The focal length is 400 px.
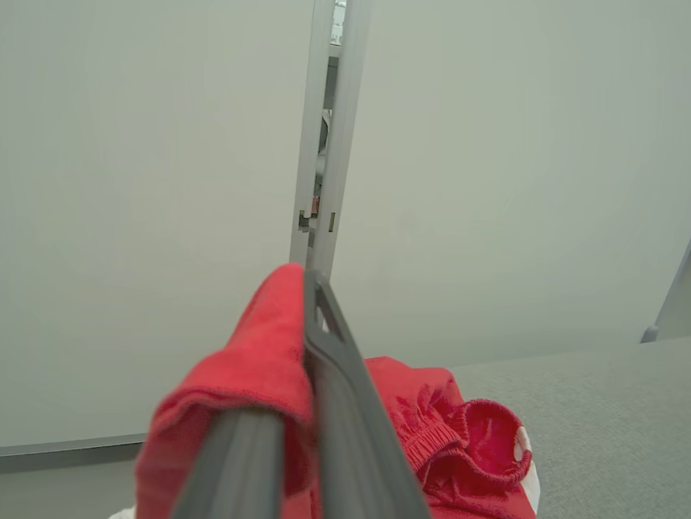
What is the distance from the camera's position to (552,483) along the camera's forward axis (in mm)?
373

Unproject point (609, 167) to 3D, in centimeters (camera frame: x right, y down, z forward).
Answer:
(53.9, -19.0, 88.1)

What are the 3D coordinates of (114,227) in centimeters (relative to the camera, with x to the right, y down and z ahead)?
(-34.4, -4.7, 54.5)

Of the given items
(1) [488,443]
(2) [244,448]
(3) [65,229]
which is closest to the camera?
(2) [244,448]

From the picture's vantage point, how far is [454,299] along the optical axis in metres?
0.850

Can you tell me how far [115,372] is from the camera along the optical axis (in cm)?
61.8

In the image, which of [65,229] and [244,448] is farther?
[65,229]

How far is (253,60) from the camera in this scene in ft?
1.795

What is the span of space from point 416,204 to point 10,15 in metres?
0.658

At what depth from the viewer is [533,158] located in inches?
31.45

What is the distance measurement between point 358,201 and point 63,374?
57.1 centimetres

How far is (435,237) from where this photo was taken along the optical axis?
0.779m

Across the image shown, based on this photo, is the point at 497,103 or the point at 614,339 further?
the point at 614,339

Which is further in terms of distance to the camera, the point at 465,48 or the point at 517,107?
the point at 517,107

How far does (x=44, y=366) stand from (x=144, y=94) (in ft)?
1.493

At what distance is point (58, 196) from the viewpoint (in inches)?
19.68

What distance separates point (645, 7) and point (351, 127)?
0.614m

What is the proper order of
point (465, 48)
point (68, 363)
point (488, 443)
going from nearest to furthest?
1. point (488, 443)
2. point (68, 363)
3. point (465, 48)

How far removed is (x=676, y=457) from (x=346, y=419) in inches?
20.37

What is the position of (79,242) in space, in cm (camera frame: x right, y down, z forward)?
(-39.1, -2.5, 53.1)

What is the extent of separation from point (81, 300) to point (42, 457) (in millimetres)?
357

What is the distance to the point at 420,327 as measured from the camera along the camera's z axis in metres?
0.844

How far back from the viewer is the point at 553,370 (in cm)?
57.3
